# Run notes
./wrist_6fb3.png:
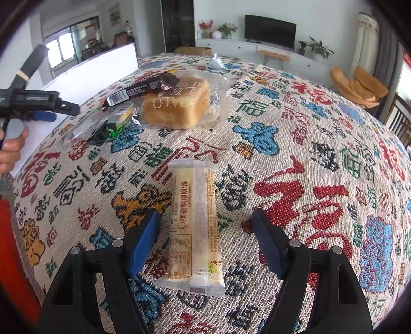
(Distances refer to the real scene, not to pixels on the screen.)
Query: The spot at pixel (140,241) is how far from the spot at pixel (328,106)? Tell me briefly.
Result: About 402 mm apart.
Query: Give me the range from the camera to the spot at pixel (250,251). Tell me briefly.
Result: 101 mm from the camera.
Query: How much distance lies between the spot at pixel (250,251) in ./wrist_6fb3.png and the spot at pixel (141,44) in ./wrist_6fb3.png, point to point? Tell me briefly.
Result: Close to 4715 mm.
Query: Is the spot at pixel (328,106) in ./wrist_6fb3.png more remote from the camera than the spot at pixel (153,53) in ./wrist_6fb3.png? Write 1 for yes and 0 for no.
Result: 0
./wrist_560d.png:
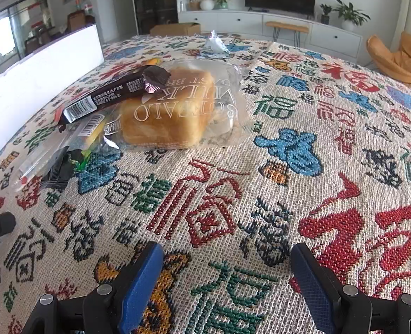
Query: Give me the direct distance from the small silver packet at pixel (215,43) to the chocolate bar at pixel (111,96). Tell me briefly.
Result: 260 mm
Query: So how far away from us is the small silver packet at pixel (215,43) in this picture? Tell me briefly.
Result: It's roughly 338 mm from the lens.
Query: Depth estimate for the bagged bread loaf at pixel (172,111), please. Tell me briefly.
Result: 147 mm.
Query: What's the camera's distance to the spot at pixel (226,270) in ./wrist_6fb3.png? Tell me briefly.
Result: Close to 93 mm.
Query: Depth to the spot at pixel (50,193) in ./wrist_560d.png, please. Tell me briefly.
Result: Depth: 161 mm.
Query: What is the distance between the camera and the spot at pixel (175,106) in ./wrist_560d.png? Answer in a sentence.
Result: The camera is 145 mm from the spot at pixel (175,106) in ./wrist_560d.png.
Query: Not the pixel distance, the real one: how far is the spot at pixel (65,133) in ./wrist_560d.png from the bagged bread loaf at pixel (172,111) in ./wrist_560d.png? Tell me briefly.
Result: About 171 mm, straight-line.
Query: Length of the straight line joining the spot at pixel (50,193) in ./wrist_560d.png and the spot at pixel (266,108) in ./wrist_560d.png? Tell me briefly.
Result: roughly 230 mm
